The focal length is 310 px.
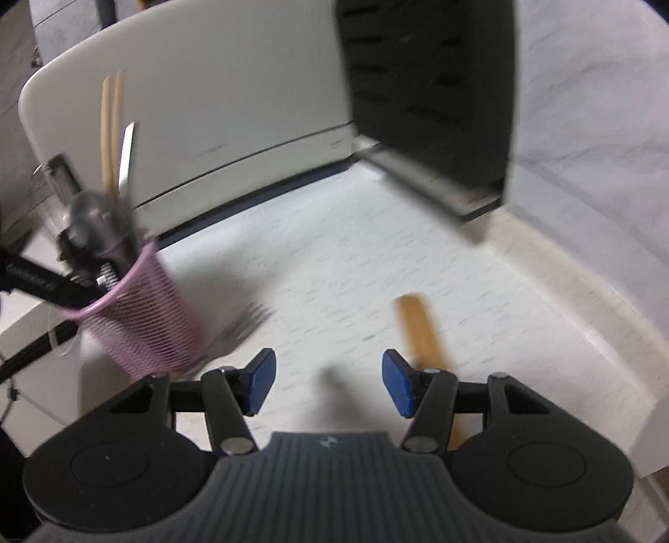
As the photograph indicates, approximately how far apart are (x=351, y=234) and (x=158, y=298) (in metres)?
0.190

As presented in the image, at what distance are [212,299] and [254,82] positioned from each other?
0.232m

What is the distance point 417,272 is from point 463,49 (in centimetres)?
18.0

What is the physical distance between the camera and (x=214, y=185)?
0.335 meters

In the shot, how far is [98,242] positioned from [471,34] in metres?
0.260

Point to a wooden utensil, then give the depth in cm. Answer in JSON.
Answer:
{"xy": [422, 330], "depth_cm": 21.5}

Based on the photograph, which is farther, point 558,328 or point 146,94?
point 146,94

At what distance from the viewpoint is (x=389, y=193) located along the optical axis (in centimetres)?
35.0

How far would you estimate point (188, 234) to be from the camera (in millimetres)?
360

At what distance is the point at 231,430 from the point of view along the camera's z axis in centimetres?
6.1

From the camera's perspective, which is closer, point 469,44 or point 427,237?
point 469,44

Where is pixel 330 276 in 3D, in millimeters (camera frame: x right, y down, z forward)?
(1, -5, 272)

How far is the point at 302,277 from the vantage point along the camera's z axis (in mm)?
277

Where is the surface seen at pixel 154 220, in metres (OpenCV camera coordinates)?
(-0.205, -0.072, 0.320)

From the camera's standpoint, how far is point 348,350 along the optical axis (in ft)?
0.714

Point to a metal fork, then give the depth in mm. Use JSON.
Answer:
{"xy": [247, 324], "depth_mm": 249}

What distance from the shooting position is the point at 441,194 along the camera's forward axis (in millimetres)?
244

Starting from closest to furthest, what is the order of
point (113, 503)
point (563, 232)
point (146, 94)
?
point (113, 503)
point (563, 232)
point (146, 94)

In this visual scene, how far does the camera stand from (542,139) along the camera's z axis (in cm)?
17.1
